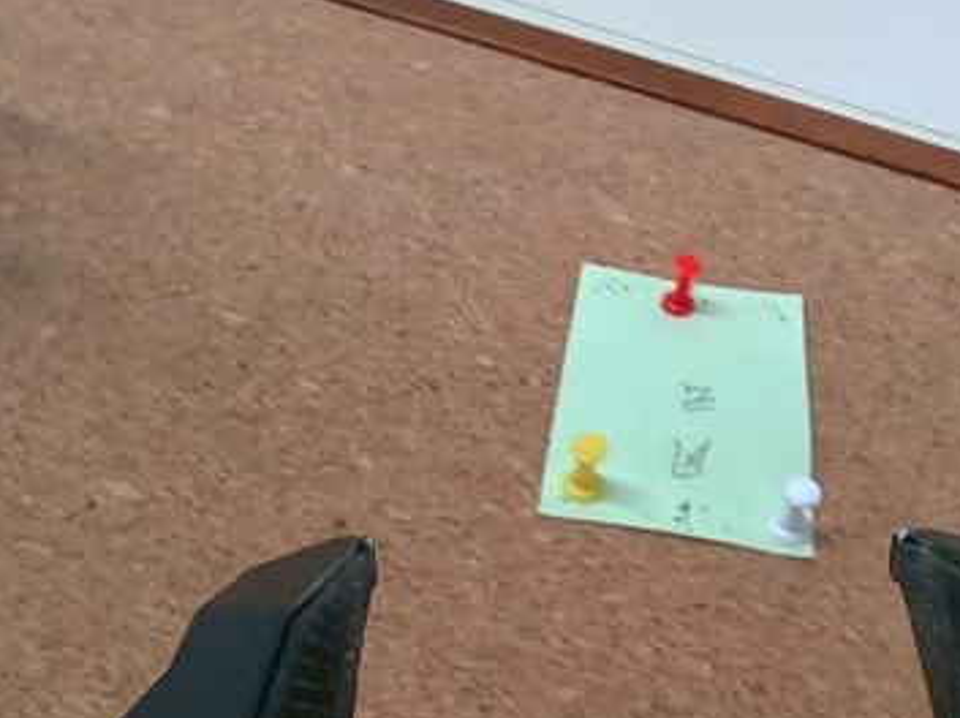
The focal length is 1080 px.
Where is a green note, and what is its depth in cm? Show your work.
Pixel: (681, 401)
Edges: (560, 383), (812, 427)
Size in pixels = √((812 − 560)² + (427 − 383)²) = 256 px
Actual size ≈ 5.2 cm
Depth = focal length × actual size ÷ size in pixels = 1080 × 5.2 ÷ 256 = 21.9 cm
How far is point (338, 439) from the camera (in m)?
0.201
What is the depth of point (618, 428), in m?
0.210
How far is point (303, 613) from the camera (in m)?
0.080
